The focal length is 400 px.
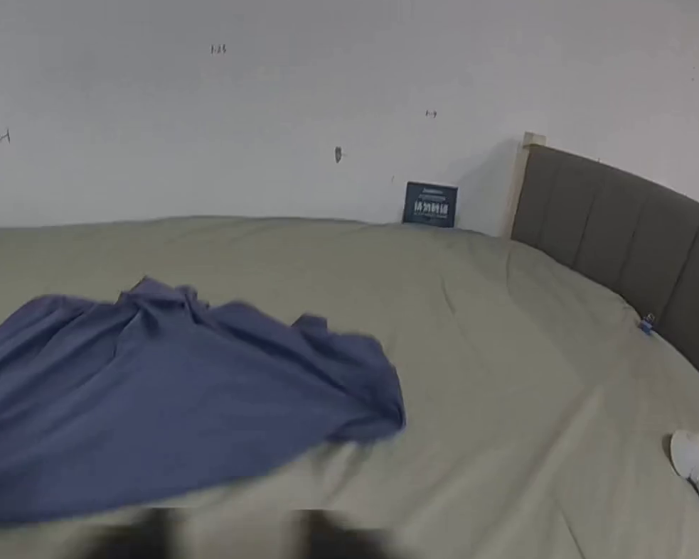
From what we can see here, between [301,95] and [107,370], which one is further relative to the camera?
[301,95]

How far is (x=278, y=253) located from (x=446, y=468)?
0.554 meters

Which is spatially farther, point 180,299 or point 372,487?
point 180,299

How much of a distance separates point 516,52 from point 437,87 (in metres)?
0.320

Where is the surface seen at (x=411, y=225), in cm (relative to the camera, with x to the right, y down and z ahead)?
(18.0, -15.6, 116.9)

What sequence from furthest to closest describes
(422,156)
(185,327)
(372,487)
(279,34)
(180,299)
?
(422,156), (279,34), (180,299), (185,327), (372,487)

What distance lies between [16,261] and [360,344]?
71.8 cm

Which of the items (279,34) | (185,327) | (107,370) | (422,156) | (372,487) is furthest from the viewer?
(422,156)

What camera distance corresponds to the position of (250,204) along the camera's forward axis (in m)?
1.117

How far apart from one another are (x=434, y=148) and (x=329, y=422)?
1.021 m

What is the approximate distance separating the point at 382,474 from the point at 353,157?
96.0 cm

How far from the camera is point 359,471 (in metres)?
0.341

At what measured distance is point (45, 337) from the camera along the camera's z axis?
1.298ft

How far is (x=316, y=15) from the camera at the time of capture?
0.963 metres

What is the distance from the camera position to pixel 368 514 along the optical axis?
11.81 inches

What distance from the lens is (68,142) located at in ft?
2.956

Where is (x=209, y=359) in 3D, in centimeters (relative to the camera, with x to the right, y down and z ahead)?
(-15.1, 8.7, 41.4)

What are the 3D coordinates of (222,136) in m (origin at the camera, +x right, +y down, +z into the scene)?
(-0.324, -0.396, 1.024)

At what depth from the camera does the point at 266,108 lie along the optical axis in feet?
3.373

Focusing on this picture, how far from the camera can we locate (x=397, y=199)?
1227mm

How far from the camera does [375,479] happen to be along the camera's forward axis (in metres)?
0.336

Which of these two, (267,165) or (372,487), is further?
(267,165)

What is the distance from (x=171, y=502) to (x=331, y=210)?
1000mm
